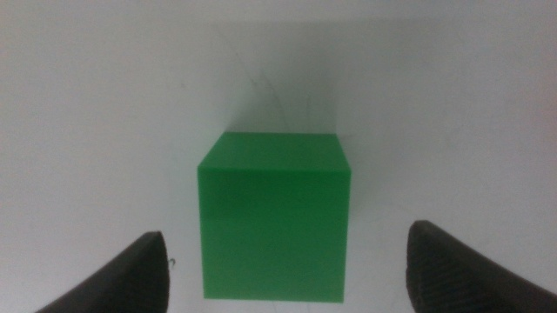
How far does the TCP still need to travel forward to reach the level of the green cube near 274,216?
0.9 cm
